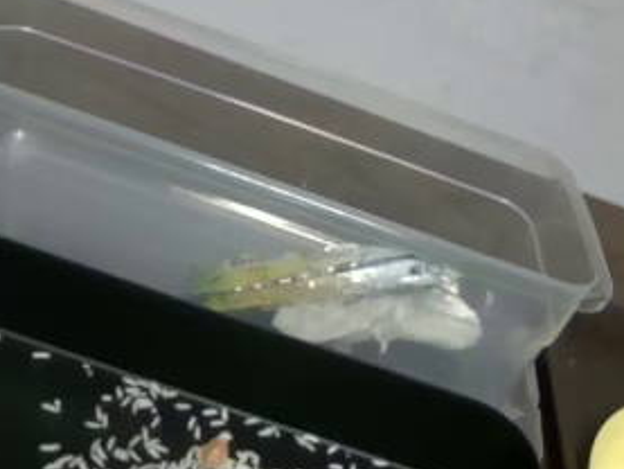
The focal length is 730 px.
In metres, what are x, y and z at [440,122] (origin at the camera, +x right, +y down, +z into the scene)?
(0.067, -0.059, 0.382)

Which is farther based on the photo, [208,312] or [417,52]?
[417,52]

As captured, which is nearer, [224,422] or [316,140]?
[224,422]

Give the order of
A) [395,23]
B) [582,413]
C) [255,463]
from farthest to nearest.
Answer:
[395,23]
[582,413]
[255,463]

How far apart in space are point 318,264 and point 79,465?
0.115 m

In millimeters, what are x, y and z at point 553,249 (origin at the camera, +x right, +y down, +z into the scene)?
(111, 7, 338)

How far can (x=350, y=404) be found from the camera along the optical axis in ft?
0.994

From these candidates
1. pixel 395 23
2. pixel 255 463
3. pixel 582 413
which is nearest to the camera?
pixel 255 463

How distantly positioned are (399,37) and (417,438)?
361 millimetres

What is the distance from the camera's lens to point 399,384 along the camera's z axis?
0.296 meters

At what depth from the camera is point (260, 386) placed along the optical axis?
11.98 inches

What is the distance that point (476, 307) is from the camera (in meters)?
0.296

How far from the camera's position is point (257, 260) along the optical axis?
0.297 metres

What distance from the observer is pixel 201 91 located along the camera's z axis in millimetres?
393

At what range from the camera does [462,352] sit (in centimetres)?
30.9

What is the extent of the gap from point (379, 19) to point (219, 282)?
336mm

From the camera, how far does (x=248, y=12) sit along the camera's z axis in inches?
23.00

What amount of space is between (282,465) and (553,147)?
403mm

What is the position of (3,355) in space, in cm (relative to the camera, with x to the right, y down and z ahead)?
(-12.4, 4.8, 29.6)

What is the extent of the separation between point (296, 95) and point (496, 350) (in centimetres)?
16.9

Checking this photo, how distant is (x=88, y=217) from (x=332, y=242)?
0.100 metres

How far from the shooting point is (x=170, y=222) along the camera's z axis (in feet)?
0.960

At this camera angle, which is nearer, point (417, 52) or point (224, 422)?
point (224, 422)
